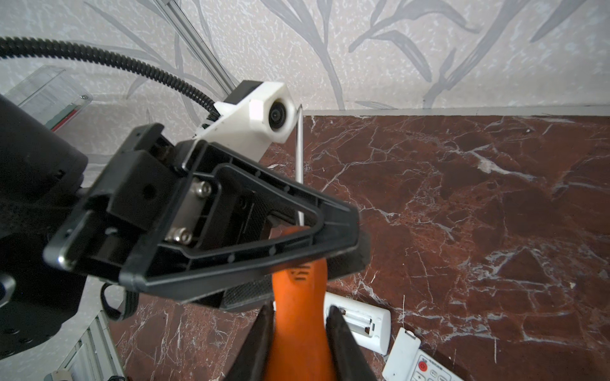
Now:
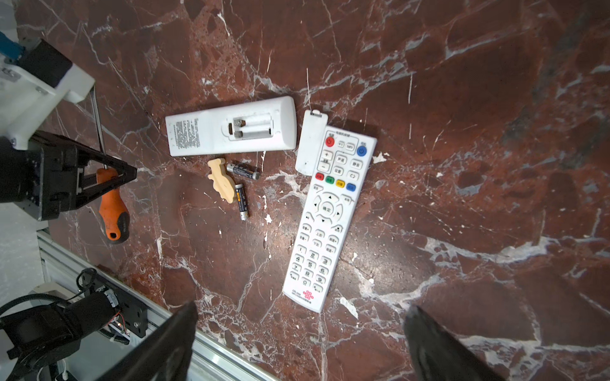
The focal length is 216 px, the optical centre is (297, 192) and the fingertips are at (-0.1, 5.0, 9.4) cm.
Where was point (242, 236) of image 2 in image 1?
out of view
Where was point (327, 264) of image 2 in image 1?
out of view
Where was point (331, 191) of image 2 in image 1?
out of view
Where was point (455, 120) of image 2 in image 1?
out of view
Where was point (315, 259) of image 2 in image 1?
out of view
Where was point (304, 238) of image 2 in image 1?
out of view
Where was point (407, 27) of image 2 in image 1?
[487, 302]
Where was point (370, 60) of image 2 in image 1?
[457, 312]
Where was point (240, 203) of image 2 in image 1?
out of view
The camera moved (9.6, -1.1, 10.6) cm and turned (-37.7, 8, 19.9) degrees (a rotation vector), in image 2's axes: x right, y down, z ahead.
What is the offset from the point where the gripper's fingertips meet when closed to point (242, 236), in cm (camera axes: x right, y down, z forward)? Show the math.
In image 1: out of view, so can't triangulate
Estimated depth ≈ 28.6 cm
Right of the camera ≈ -7.3 cm
Down from the camera ≈ 5.4 cm
Offset = (right, down, depth) − fingertips = (-7.3, 5.4, 28.6) − (-0.1, 5.0, 9.4) = (-7.2, 0.4, 19.2) cm
Between the fingers? no
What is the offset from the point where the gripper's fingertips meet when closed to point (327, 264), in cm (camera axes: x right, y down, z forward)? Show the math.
In image 1: out of view, so can't triangulate
Estimated depth ≈ 22.0 cm
Right of the camera ≈ 3.1 cm
Down from the camera ≈ 6.9 cm
Offset = (right, down, depth) − fingertips = (3.1, 6.9, 22.0) − (-0.1, 5.0, 9.4) = (3.2, 1.9, 12.6) cm
Between the fingers? no
